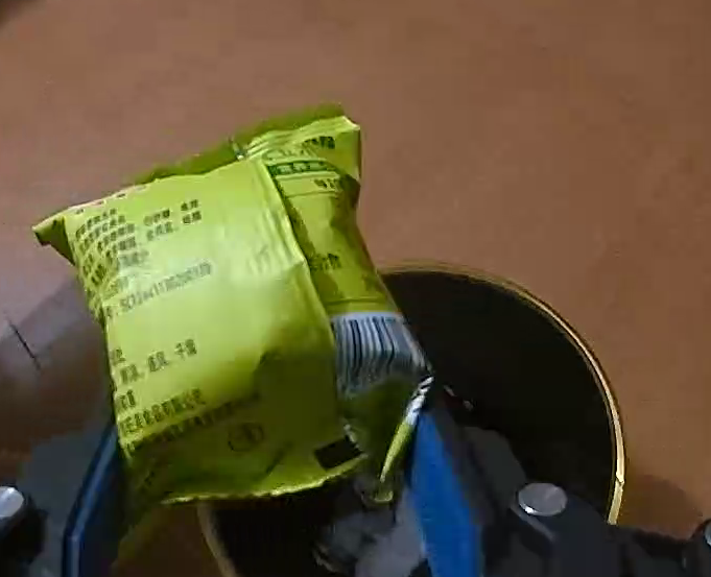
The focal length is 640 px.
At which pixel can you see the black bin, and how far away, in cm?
[582,363], 36.2 cm

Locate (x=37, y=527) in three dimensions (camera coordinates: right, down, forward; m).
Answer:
(-0.041, 0.033, 0.073)

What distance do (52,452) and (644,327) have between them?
0.654 m

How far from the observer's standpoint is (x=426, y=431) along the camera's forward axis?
10.1 centimetres

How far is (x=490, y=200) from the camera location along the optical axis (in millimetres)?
722

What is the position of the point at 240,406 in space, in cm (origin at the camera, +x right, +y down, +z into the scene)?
(-1.7, 1.8, 9.7)

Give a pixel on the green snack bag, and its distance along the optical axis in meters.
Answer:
(226, 312), 0.098 meters

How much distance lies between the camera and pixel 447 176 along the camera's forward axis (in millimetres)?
741

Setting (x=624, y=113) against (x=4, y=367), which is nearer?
(x=4, y=367)

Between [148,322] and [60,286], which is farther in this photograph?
[60,286]

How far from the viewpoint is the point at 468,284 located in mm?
388

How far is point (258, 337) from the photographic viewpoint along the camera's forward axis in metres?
0.095

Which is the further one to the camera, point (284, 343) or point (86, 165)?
point (86, 165)

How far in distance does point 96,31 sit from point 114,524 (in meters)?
1.036

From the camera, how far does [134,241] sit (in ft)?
0.349

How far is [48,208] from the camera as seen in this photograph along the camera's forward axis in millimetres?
765

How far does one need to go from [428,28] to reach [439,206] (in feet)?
1.023

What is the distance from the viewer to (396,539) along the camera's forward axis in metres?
0.514

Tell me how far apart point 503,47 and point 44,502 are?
34.67 inches
